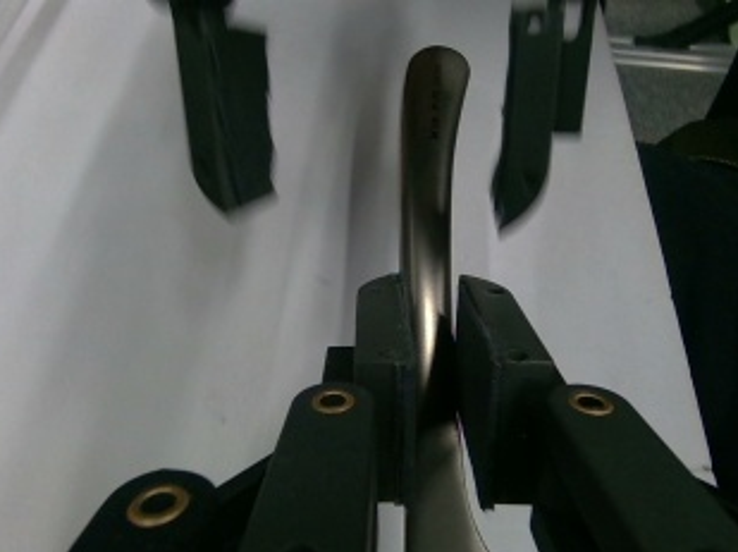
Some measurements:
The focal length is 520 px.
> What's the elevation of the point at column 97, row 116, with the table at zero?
0mm
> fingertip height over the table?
38mm
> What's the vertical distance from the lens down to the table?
142mm
